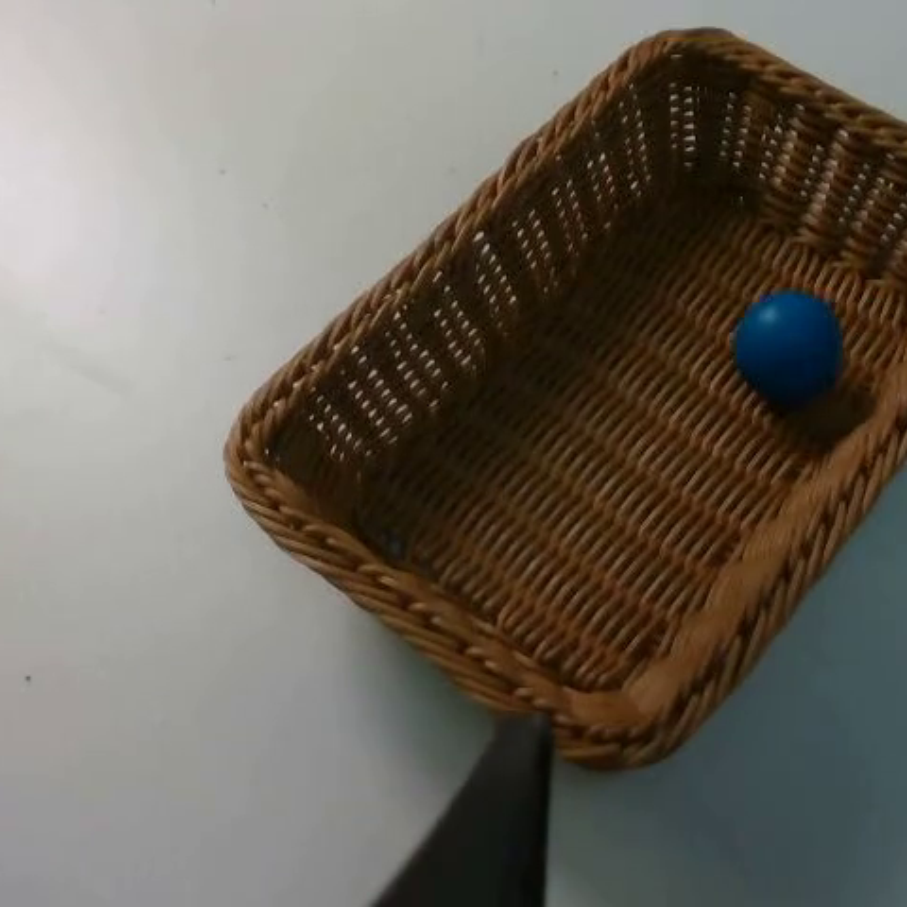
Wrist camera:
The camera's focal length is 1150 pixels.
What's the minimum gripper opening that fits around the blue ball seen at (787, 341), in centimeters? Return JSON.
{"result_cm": 4.1}
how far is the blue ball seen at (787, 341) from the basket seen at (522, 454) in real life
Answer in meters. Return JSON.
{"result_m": 0.114}
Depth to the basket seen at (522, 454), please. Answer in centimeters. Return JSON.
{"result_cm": 46.9}
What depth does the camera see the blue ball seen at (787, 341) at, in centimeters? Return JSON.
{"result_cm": 44.9}
